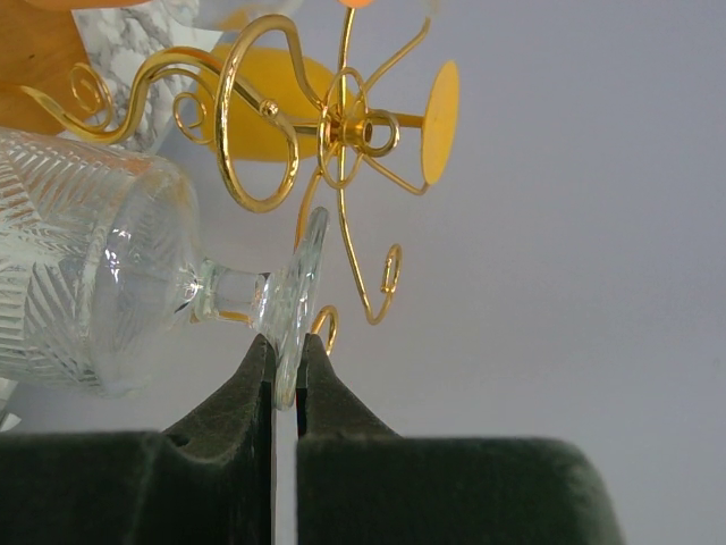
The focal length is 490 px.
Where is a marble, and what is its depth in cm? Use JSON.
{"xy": [128, 33], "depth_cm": 49.2}
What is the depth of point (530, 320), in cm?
39.5
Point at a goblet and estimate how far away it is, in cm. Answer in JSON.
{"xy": [18, 266], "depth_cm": 10.8}
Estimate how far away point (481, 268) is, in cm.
42.8
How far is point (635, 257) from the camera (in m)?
0.389
